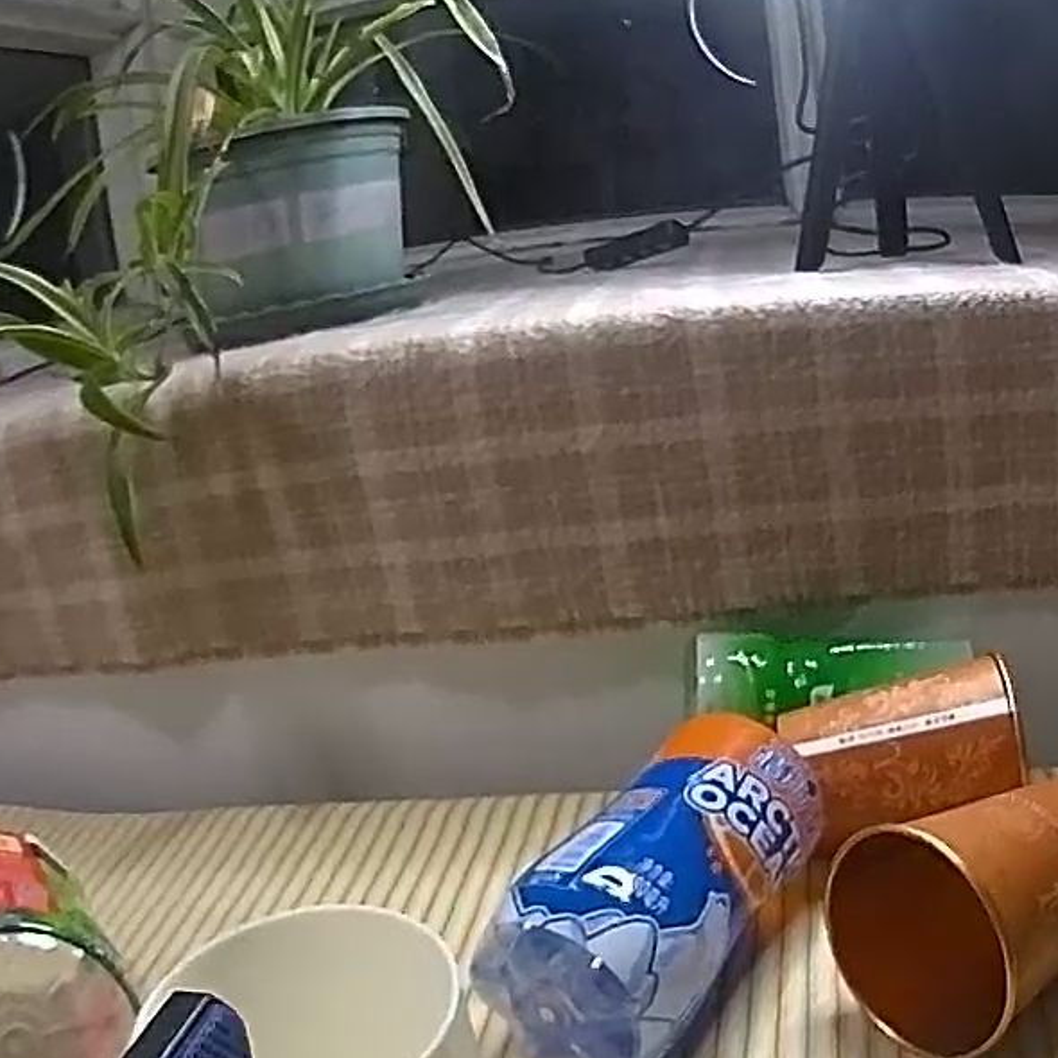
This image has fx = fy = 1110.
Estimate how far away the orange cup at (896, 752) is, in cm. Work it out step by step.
True size ≈ 7.3 cm
Opposite edges: (816, 779), (1017, 712)
Size in pixels = √((1017 − 816)² + (779 − 712)²) = 212 px
Depth = focal length × true size / size in pixels = 1110 × 7.3 / 212 = 38.2 cm
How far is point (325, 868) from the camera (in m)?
0.434
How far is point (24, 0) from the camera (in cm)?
76.2
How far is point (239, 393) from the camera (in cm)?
43.6
